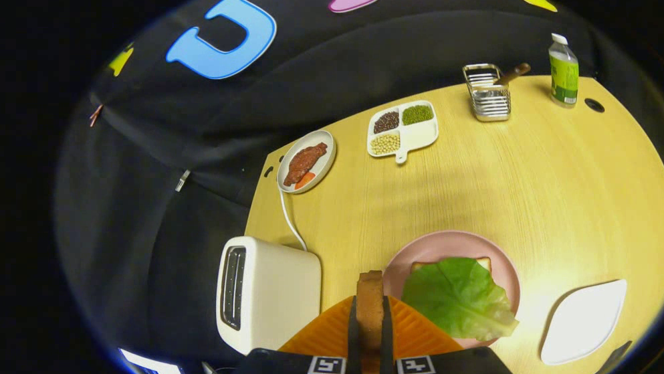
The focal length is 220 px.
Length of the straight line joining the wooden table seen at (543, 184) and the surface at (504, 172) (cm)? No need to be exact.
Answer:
approx 7 cm
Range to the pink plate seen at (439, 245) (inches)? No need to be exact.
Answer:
The pink plate seen at (439, 245) sits about 10 in away.
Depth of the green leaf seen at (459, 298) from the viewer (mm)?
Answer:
Roughly 194 mm from the viewpoint.
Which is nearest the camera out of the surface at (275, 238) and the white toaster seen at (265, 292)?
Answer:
The white toaster seen at (265, 292) is the nearer one.
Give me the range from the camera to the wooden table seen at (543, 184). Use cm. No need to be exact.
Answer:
Roughly 21 cm from the viewpoint.
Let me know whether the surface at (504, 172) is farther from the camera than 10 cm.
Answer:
Yes.
